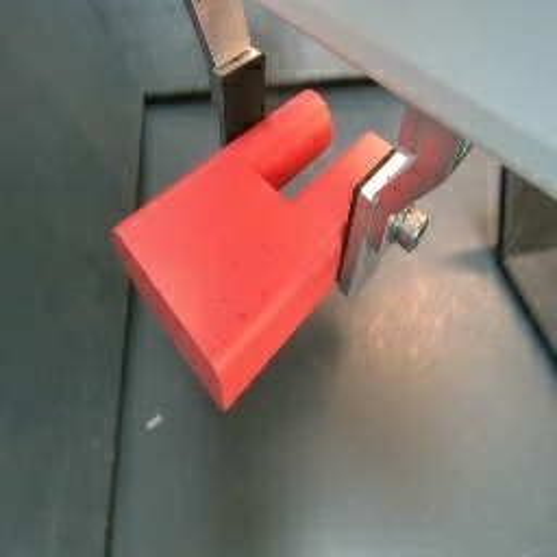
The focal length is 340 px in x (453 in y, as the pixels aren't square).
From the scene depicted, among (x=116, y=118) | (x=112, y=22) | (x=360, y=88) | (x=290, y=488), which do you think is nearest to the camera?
(x=290, y=488)

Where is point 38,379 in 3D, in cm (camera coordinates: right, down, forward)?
(-8.4, 2.7, 12.1)

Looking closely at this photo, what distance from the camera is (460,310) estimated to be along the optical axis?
7.17 inches

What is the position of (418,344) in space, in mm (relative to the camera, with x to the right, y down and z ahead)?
(74, 24, 171)

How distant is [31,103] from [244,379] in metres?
0.148

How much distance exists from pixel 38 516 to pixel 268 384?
91mm

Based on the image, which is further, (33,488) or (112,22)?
(112,22)

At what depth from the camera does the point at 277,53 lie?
0.260m

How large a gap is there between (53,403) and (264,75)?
135 millimetres

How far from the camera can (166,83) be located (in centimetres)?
25.1

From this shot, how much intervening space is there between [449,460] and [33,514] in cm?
15.6

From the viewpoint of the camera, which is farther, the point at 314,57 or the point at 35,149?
the point at 314,57

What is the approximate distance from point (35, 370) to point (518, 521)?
0.625ft

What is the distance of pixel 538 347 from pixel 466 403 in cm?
5.1

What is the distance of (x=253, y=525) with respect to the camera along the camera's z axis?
0.131m

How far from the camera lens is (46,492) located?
0.363 feet

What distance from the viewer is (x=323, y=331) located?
17.2 cm

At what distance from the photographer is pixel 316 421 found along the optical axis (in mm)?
151

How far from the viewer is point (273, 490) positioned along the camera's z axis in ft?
0.450

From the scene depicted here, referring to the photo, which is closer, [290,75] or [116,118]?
[116,118]

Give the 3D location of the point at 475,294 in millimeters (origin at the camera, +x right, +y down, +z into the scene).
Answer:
(113, 6, 187)

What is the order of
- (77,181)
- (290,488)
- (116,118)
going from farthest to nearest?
(116,118) → (77,181) → (290,488)

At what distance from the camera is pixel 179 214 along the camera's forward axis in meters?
0.129
